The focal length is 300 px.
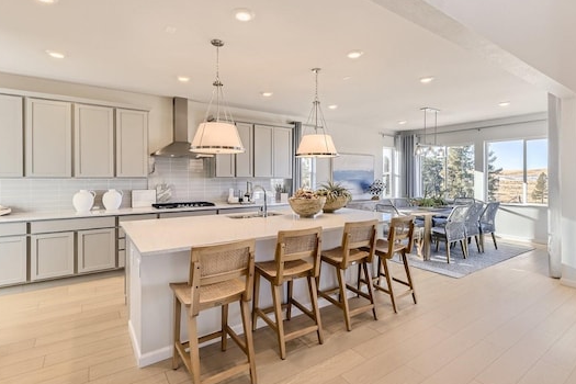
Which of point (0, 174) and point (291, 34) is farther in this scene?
point (0, 174)

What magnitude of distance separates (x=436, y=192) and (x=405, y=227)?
5609 mm

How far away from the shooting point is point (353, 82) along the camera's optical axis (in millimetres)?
4182

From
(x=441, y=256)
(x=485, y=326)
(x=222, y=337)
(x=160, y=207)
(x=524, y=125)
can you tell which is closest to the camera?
(x=222, y=337)

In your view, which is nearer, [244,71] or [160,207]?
[244,71]

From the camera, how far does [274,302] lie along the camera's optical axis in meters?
2.24

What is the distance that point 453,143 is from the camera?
7.74m

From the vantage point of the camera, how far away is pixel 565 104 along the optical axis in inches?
150

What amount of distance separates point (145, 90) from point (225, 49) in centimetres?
212

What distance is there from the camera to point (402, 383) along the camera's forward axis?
2.03 metres

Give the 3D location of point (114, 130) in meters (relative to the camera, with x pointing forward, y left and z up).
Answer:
(4.21, 2.51, 0.90)

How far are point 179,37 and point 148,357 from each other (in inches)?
108

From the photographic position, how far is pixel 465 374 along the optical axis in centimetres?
213

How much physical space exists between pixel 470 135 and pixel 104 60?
25.6ft

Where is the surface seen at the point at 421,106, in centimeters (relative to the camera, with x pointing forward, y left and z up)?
(570, -256, 163)

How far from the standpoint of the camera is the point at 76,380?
79.4 inches

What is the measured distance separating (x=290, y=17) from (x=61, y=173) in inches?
140

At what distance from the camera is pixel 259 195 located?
236 inches

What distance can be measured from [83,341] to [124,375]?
706 mm

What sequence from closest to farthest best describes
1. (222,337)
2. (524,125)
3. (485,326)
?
(222,337), (485,326), (524,125)

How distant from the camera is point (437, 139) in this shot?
317 inches

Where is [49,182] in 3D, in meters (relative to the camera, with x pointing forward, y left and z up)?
(4.08, 3.34, 0.13)

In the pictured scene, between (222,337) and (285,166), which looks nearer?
(222,337)
